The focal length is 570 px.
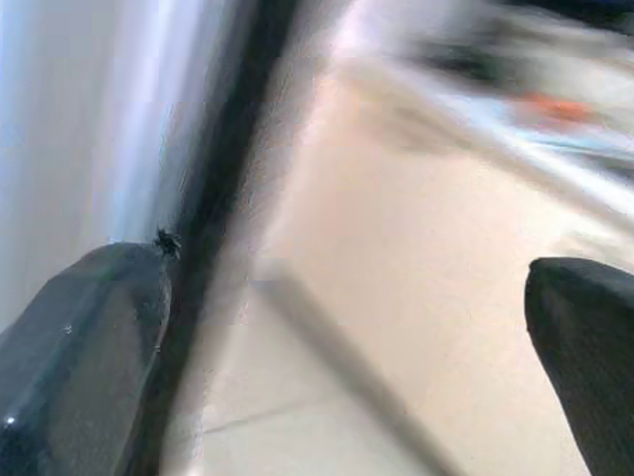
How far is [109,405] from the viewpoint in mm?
74

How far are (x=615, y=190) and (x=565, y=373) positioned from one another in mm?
874

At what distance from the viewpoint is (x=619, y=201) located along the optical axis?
2.792 ft

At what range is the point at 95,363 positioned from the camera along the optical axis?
0.070m

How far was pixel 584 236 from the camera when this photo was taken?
86.4 cm

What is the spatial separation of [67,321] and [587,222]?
0.906 meters

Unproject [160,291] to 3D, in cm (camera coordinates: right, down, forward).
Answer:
(-2.6, 0.9, 9.5)

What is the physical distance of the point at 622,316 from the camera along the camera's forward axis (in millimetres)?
75

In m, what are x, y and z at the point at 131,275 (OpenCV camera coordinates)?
(-0.026, 0.005, 0.079)

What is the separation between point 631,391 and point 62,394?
6.9cm

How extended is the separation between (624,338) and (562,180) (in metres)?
0.860

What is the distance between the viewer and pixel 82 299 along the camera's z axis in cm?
7.0

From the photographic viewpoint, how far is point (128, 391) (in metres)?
0.081

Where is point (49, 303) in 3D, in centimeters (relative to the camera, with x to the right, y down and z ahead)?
(-3.3, 0.8, 7.0)

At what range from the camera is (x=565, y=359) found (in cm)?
9.2

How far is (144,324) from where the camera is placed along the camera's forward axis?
0.281ft
